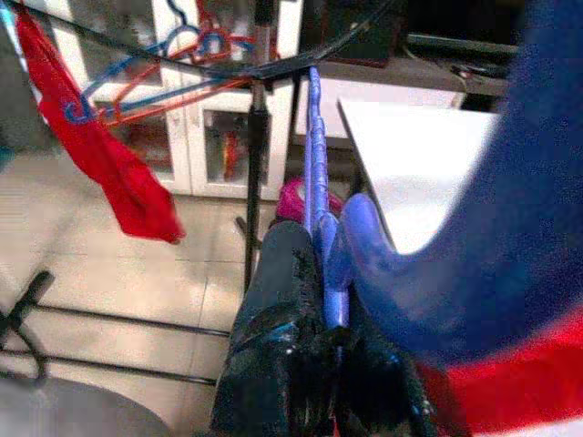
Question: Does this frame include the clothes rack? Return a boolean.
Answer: True

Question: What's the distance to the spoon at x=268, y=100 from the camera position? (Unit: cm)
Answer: No spoon visible.

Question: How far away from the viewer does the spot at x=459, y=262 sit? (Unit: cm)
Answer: 6.8

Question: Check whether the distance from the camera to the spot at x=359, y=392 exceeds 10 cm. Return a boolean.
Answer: False

